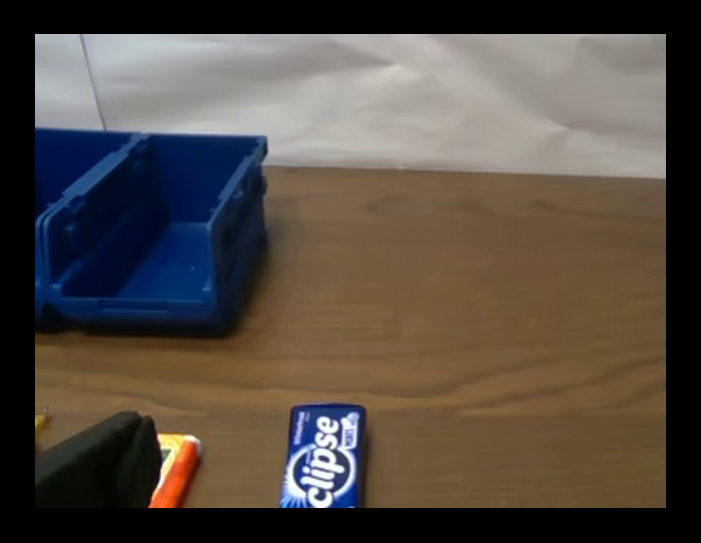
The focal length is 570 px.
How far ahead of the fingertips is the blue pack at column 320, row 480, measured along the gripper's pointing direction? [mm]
102
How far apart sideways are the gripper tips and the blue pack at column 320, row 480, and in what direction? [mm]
left by 52
